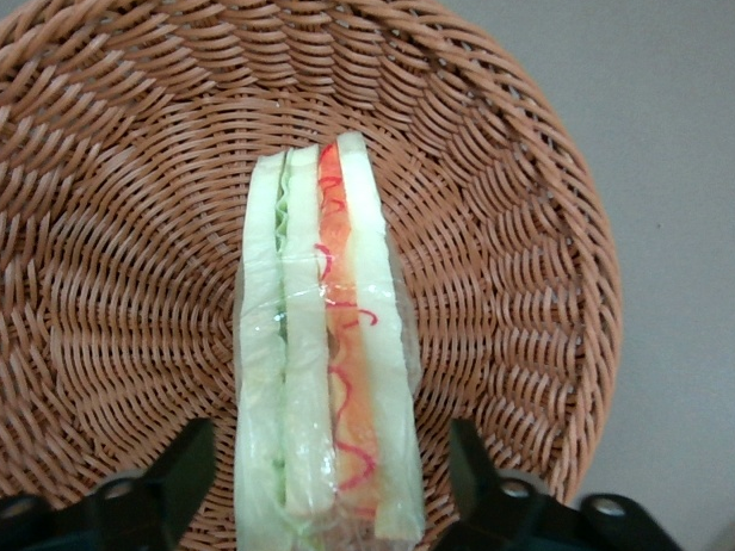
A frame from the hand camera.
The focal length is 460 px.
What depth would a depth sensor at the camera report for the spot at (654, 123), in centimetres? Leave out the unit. 23.3
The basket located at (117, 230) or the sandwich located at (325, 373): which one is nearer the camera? sandwich
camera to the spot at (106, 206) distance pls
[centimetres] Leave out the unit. 21.2
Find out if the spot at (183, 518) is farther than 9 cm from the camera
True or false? True
